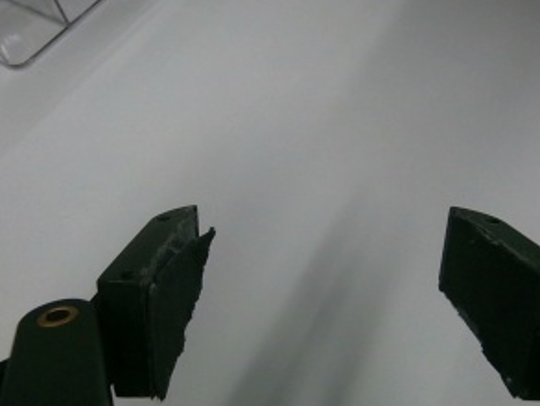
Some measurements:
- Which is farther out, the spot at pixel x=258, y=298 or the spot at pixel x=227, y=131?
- The spot at pixel x=227, y=131
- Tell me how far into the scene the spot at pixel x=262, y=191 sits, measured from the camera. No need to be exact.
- 203 millimeters
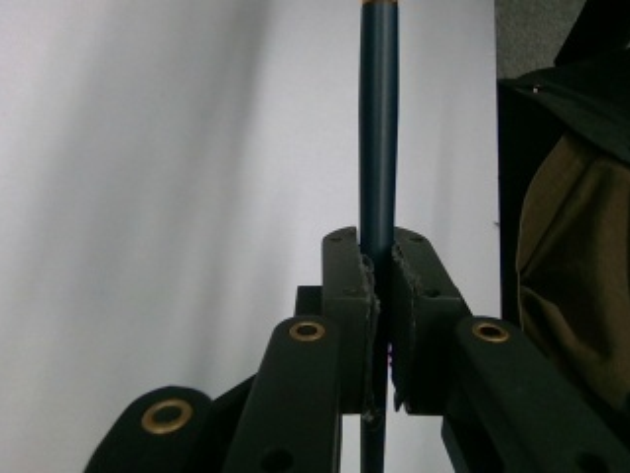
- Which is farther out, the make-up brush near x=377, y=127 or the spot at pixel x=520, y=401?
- The make-up brush near x=377, y=127
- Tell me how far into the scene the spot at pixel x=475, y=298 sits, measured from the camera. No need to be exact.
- 201 millimeters
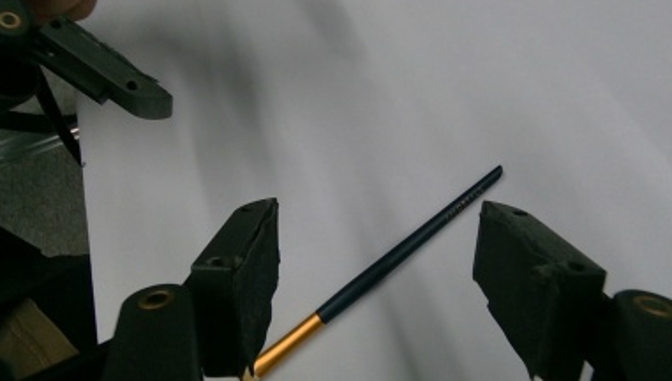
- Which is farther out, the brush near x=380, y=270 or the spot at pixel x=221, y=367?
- The brush near x=380, y=270
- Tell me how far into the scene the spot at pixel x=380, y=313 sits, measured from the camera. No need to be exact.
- 172 millimeters
